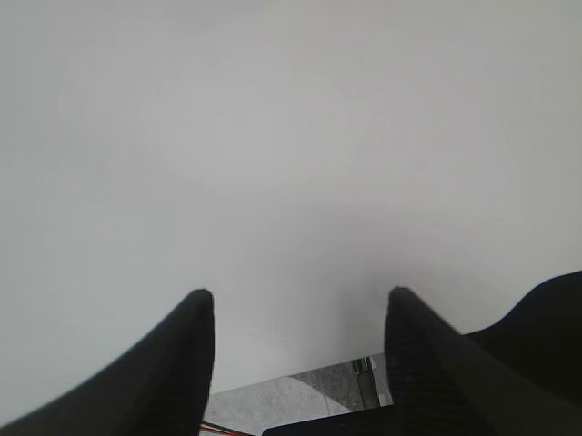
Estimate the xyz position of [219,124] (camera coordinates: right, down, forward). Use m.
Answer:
(-0.055, -0.060, 0.340)

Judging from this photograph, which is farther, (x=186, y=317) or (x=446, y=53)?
(x=446, y=53)

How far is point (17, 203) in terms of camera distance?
35.3 cm

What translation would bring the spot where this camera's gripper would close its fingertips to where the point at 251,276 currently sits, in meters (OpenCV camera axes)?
(-0.033, 0.024, 0.218)

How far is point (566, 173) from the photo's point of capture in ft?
1.056

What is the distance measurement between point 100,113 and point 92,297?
5.59 inches

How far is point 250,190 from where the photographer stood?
339mm

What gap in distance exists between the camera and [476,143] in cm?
32.6

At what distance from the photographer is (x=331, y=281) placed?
33.4 cm

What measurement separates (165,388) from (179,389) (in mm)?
10

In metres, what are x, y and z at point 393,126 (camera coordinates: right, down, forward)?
(0.075, -0.057, 0.331)

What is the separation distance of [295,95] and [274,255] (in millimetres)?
121

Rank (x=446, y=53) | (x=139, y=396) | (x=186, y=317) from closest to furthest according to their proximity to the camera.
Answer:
(x=139, y=396) → (x=186, y=317) → (x=446, y=53)

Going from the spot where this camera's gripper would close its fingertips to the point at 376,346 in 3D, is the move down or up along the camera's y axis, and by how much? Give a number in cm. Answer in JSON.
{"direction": "down", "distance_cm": 7.3}

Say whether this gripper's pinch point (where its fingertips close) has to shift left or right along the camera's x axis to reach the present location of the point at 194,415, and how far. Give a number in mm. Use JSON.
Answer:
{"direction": "left", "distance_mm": 24}

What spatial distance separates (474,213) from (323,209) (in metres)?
0.109

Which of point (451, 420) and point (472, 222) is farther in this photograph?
point (472, 222)

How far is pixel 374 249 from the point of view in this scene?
0.332 metres

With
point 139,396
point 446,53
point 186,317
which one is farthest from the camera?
point 446,53

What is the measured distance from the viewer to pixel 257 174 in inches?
13.33

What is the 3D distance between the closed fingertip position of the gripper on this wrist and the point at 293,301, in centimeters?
21.9

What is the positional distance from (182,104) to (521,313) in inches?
11.59

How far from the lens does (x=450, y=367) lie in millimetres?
80

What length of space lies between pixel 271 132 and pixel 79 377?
241mm

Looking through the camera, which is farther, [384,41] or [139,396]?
[384,41]

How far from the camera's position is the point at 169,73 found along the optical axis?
34.2cm

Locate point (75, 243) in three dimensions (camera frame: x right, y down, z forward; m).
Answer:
(-0.167, 0.031, 0.350)
